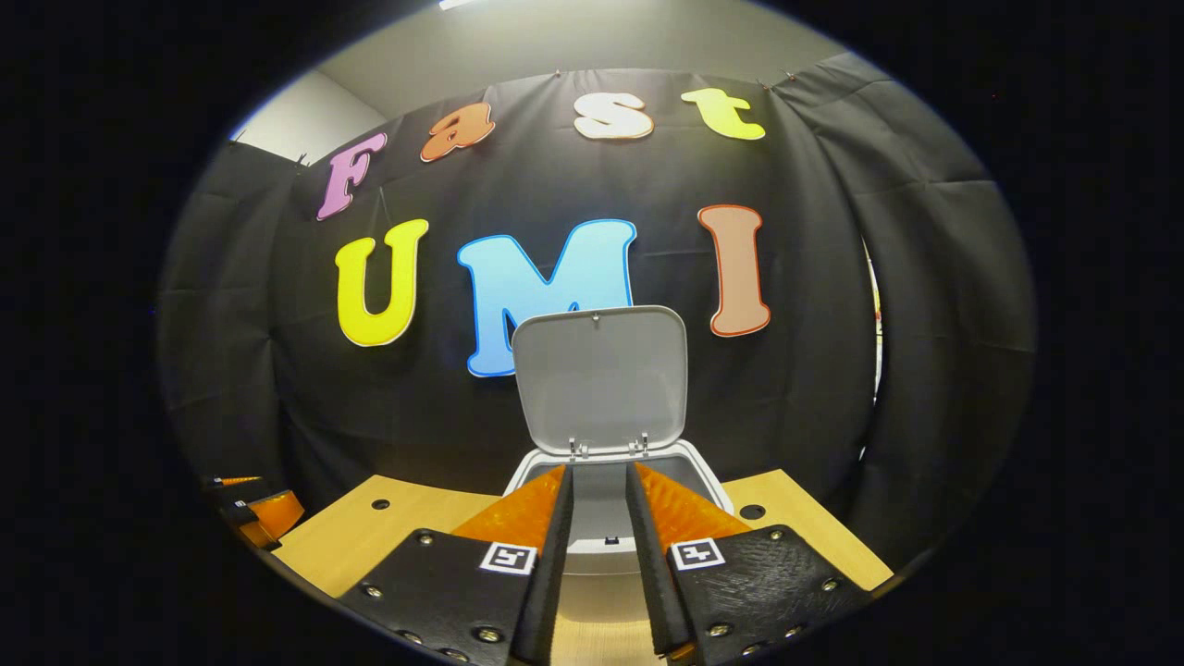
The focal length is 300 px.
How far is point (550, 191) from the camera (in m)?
0.51
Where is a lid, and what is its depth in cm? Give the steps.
Pixel: (598, 357)
Opposite edges: (518, 388), (686, 374)
Apparent size = √((686 - 518)² + (388 - 374)²) = 169 px
True size ≈ 18.9 cm
Distance = focal length × true size / apparent size = 300 × 18.9 / 169 = 33.6 cm
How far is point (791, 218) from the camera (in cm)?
48.8
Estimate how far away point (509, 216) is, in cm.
51.3
